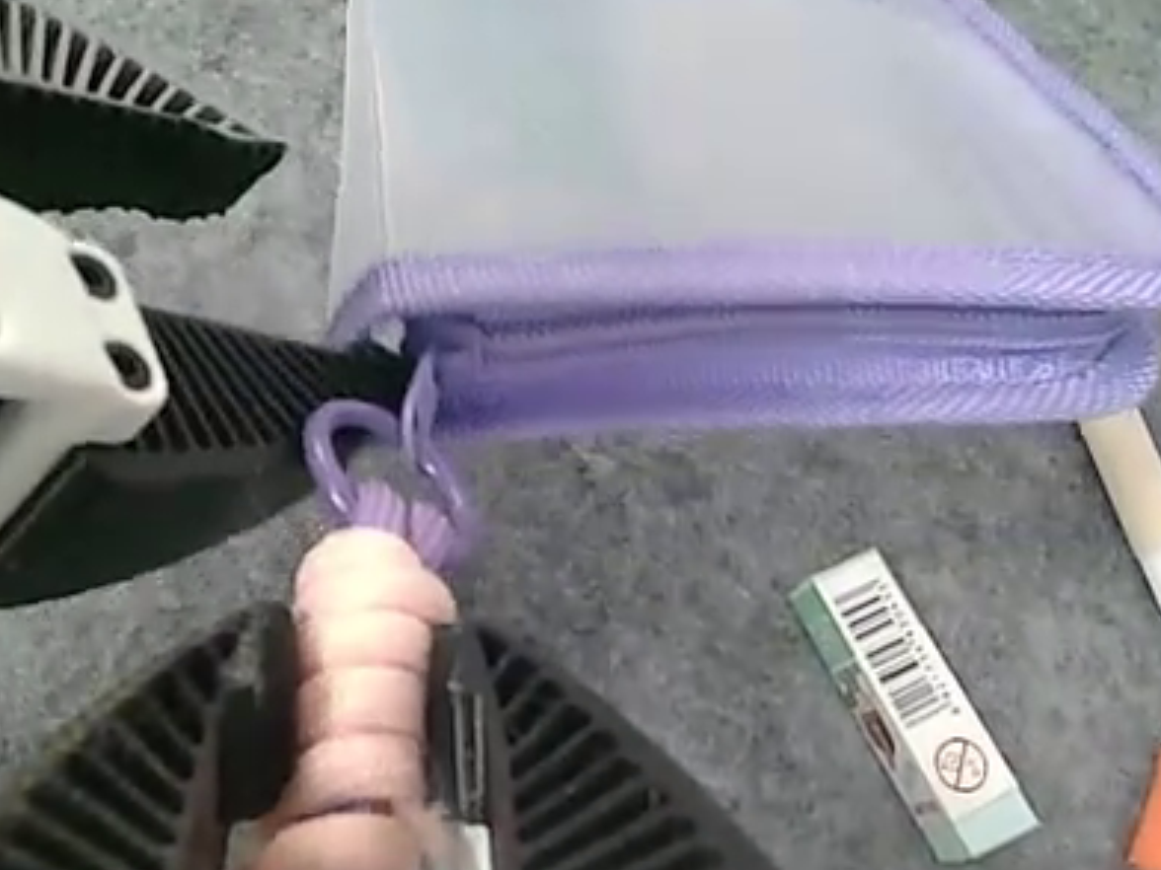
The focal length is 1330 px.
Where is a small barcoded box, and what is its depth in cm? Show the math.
Pixel: (913, 699)
Edges: (864, 738), (958, 681)
Size in the image = sqrt((958 - 864)**2 + (738 - 681)**2) = 110 px
True size ~ 2.1 cm
Distance from the camera = focal length * true size / size in the image = 1330 * 2.1 / 110 = 25.4 cm
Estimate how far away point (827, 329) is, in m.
0.170
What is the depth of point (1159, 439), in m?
0.296
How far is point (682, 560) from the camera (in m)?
0.277
